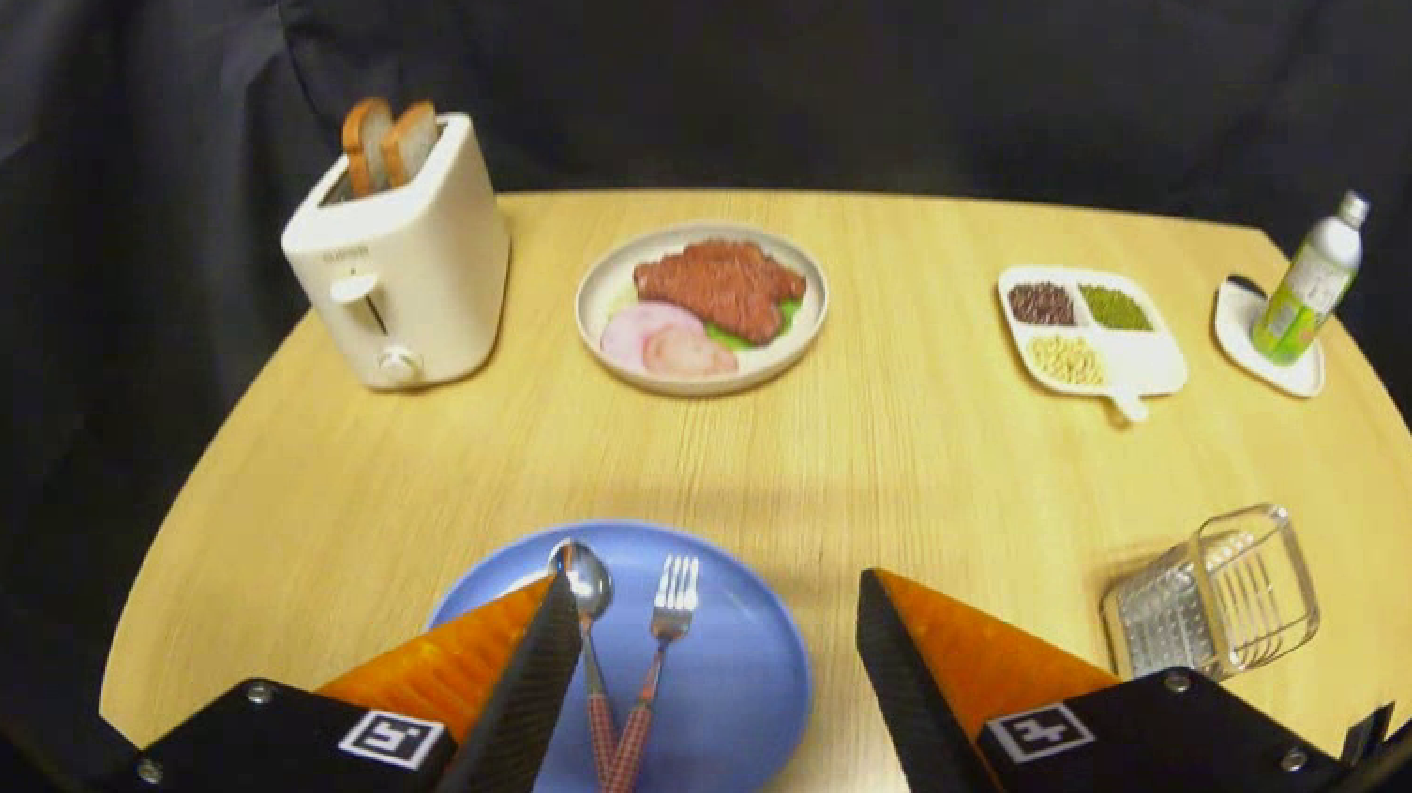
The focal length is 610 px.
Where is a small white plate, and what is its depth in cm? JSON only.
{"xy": [606, 293], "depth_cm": 54.0}
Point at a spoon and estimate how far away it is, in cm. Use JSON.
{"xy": [582, 565], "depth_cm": 31.7}
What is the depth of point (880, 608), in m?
0.126
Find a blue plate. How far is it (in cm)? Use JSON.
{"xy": [732, 705], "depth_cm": 25.5}
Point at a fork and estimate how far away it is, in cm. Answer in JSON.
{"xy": [674, 597], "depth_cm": 31.1}
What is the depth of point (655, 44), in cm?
60.7
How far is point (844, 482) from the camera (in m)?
0.378
